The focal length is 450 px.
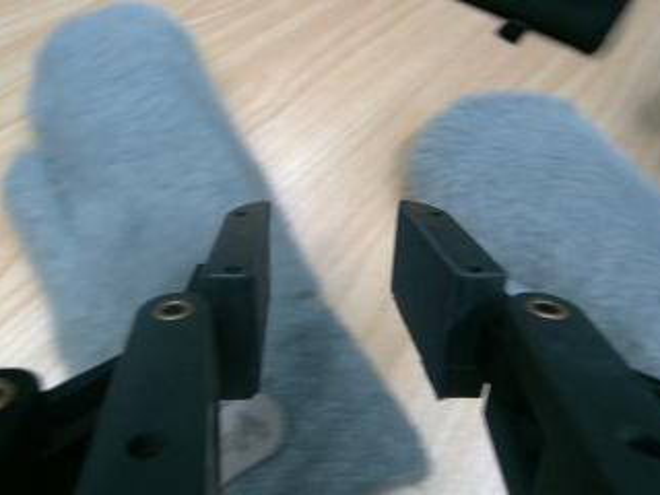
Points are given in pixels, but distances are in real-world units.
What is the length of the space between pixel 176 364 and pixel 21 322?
129 mm

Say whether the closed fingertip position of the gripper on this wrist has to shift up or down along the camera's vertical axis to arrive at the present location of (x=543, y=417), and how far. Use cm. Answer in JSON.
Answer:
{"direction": "down", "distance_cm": 2.1}

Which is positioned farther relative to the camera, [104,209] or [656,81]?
[656,81]

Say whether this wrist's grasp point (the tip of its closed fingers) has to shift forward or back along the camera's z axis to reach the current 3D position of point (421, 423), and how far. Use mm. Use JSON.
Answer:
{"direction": "forward", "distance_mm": 45}

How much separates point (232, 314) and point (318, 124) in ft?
0.503

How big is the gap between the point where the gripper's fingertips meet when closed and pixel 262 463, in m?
0.070

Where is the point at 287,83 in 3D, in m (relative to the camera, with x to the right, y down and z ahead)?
(-0.022, -0.082, 0.224)

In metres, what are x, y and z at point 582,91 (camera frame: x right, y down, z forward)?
(0.136, -0.084, 0.249)

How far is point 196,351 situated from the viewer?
64 mm

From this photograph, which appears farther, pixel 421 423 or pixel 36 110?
pixel 36 110

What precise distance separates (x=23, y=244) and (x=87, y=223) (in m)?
0.029

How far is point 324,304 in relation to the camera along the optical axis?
165 millimetres

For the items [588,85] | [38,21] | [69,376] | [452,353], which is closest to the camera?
[452,353]

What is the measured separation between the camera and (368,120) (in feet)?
0.720

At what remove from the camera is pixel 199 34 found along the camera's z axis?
23.3cm

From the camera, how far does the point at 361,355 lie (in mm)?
152

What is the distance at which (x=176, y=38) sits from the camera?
0.646 feet

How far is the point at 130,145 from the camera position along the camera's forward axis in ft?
0.554

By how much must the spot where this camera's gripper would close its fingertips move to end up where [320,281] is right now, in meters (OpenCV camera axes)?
(-0.007, 0.011, 0.064)

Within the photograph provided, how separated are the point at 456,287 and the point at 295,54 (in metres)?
0.194

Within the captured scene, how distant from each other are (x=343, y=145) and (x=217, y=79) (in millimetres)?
72

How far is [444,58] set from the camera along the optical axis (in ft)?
0.814

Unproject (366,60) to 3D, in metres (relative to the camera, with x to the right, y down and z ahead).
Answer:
(0.019, -0.099, 0.239)

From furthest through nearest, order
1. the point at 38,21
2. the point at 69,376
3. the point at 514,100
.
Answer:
the point at 38,21, the point at 514,100, the point at 69,376

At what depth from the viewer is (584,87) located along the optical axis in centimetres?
25.1

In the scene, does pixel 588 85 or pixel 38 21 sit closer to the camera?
pixel 38 21

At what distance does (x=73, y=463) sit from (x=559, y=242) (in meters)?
0.162
